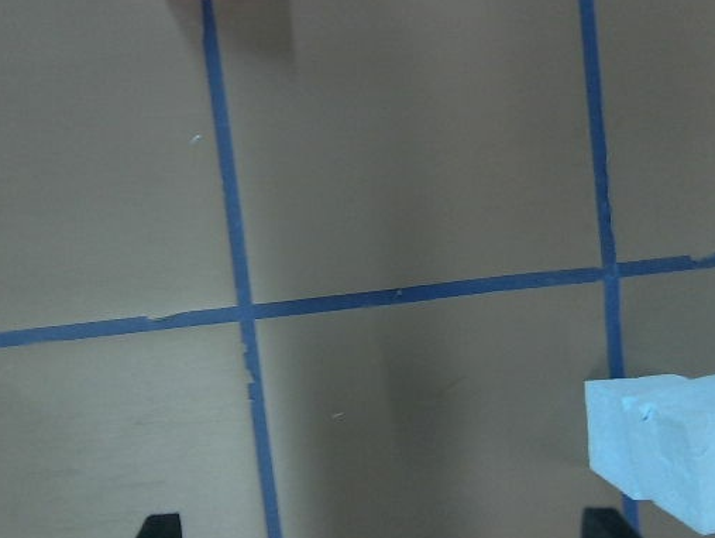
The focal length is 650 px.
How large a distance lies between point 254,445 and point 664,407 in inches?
10.16

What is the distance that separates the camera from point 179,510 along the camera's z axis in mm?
440

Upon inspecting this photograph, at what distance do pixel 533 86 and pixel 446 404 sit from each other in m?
0.22

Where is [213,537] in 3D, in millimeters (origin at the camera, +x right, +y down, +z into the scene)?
(-99, 185, 442)

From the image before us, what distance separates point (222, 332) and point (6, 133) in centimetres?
19.7

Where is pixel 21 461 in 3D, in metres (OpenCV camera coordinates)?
(-0.230, 0.131, 0.434)

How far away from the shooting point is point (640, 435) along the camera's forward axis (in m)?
0.40

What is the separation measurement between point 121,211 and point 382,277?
0.18 meters

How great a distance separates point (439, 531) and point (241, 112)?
318 mm

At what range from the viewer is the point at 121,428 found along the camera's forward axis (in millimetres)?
437

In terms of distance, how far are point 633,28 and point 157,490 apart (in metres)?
0.45

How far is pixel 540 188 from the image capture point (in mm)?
451

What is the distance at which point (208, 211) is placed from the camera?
1.439 feet

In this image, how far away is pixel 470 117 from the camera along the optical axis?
17.62 inches

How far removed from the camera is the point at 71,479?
0.44 metres

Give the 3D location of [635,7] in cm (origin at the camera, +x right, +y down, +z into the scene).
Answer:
(18.7, -17.6, 45.2)

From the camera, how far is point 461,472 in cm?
45.1

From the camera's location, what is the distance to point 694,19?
0.46 m
